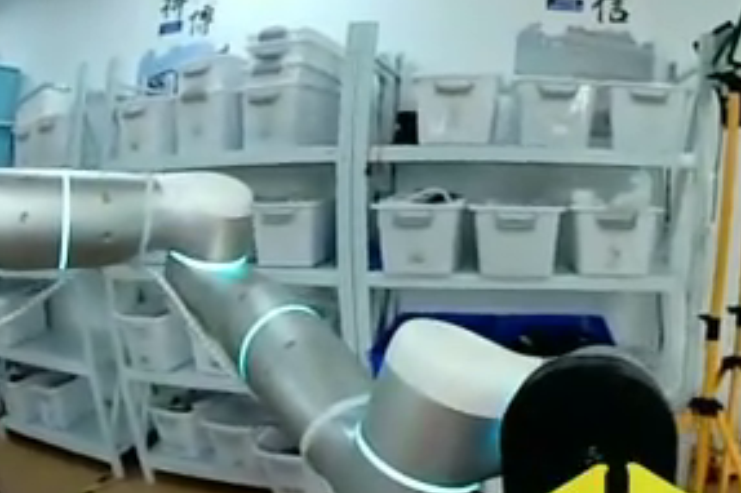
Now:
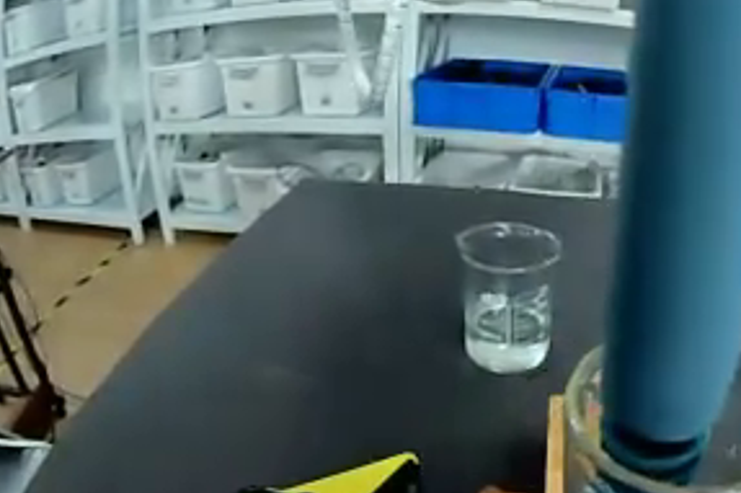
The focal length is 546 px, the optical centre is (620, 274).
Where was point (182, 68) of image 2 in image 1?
[149, 321]
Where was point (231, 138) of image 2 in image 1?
[202, 392]
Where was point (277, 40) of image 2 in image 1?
hidden
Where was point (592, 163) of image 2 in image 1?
hidden
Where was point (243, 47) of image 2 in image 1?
hidden
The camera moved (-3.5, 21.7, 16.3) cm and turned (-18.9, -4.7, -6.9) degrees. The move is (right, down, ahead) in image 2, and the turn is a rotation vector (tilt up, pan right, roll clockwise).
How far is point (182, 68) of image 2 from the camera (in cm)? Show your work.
In image 1: (149, 321)
Lens distortion: too large to triangulate
Depth ≈ 141.6 cm
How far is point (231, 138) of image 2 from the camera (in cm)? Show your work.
In image 1: (202, 392)
Lens distortion: too large to triangulate
Depth ≈ 188.5 cm
